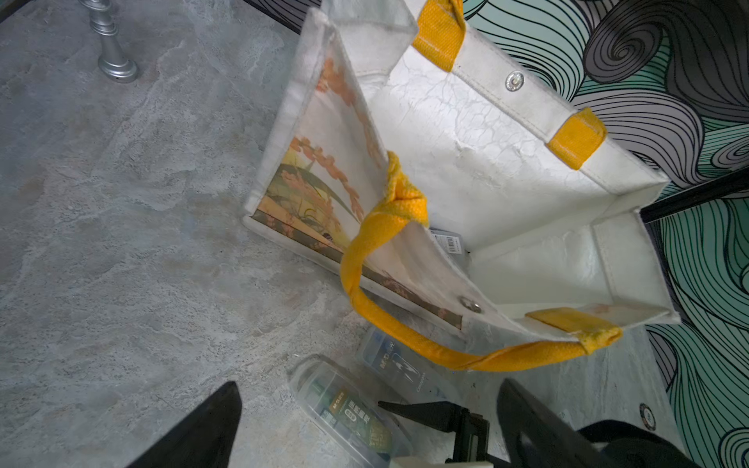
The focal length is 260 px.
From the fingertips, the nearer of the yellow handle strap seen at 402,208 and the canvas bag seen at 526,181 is the yellow handle strap.
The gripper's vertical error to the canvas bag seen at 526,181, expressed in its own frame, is 2.0 cm up.
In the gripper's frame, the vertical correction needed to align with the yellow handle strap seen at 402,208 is 4.6 cm up.
